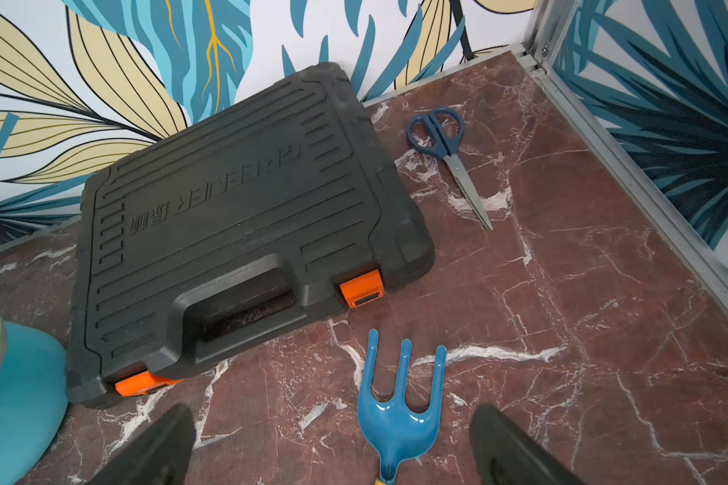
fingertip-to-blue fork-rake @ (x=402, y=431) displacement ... 6 cm to the right, 15 cm down and 10 cm forward
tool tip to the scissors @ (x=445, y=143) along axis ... 31 cm
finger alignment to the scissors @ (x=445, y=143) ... 14 cm to the right and 4 cm up
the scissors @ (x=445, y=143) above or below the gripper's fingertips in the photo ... above
